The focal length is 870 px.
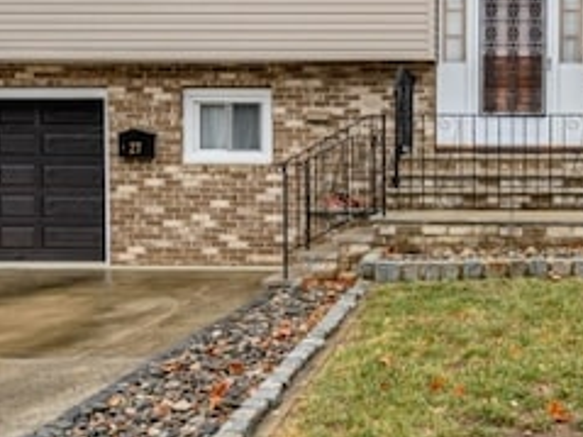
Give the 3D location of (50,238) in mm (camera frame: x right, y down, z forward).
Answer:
(-2982, 201, 11651)

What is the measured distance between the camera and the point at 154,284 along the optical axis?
10.1 metres

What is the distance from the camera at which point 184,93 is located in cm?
1101

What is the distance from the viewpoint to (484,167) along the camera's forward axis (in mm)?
9481

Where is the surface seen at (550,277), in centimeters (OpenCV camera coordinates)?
(228, 52, 751)

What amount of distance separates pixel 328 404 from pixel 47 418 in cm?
170

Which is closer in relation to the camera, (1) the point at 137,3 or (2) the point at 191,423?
(2) the point at 191,423

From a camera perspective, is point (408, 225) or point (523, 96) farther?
point (523, 96)

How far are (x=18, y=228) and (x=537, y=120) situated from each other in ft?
22.0

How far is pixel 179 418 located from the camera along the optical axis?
5116 millimetres

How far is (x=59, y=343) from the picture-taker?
7438mm

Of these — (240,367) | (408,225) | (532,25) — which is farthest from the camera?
(532,25)

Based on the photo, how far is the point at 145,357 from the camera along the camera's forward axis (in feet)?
22.4

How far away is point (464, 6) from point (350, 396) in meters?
6.78

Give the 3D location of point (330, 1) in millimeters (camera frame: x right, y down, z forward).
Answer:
(463, -2565, 10085)

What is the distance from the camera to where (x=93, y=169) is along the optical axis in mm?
11446

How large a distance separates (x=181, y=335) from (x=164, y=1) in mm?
4626

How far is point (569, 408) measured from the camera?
4.57m

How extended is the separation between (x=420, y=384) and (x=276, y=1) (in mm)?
6275

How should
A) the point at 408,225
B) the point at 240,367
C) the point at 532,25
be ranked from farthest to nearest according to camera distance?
the point at 532,25
the point at 408,225
the point at 240,367

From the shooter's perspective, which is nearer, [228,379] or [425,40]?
[228,379]

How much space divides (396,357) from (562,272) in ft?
8.50

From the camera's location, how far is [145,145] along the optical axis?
36.2 ft
